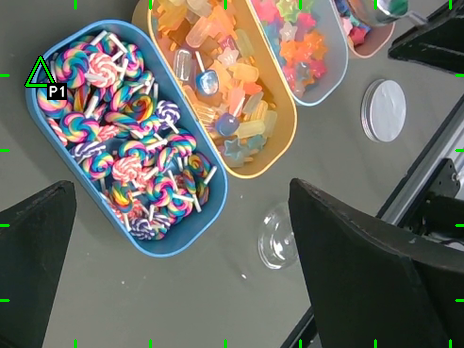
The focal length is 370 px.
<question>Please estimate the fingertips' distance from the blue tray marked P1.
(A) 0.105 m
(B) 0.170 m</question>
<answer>(B) 0.170 m</answer>
